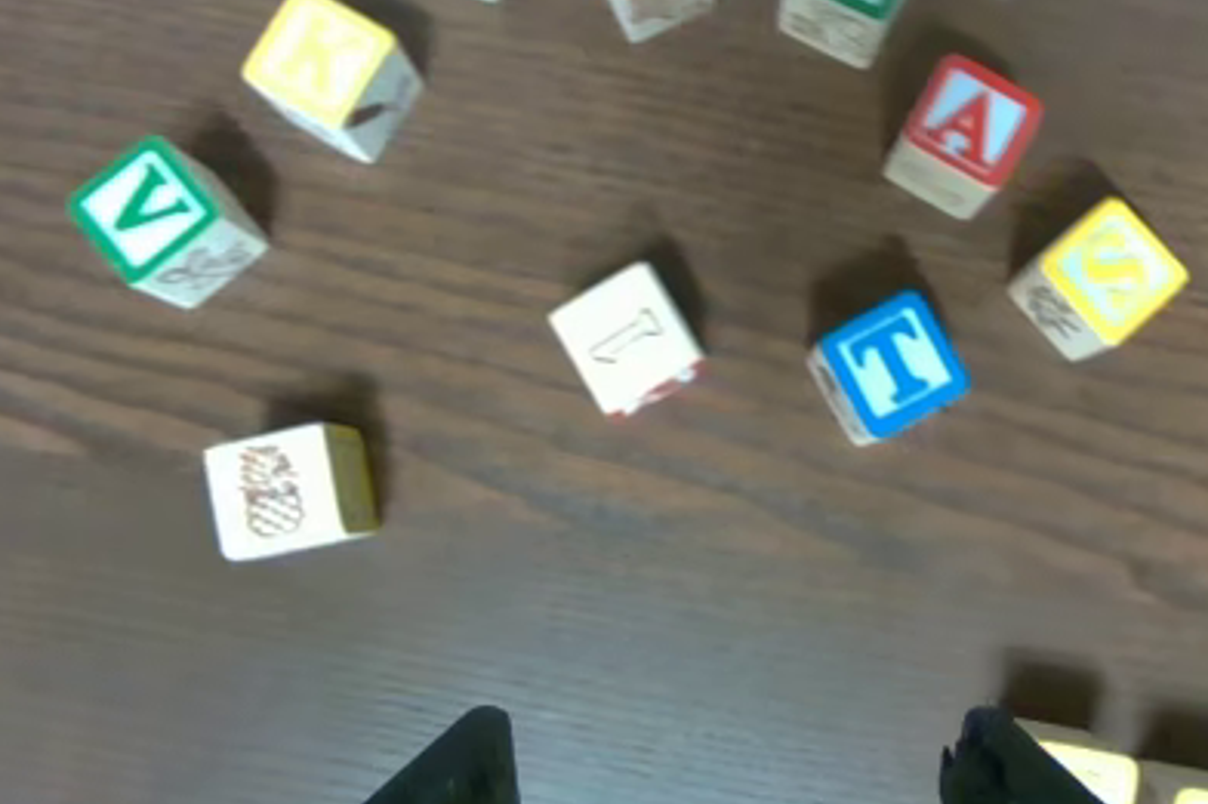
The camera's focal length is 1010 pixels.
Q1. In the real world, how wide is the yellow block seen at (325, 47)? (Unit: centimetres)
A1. 3.0 centimetres

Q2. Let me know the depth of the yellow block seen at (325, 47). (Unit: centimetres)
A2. 26.4 centimetres

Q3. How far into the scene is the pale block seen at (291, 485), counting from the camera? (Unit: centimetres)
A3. 25.3 centimetres

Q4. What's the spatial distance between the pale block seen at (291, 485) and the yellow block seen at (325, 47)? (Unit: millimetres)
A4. 116 millimetres

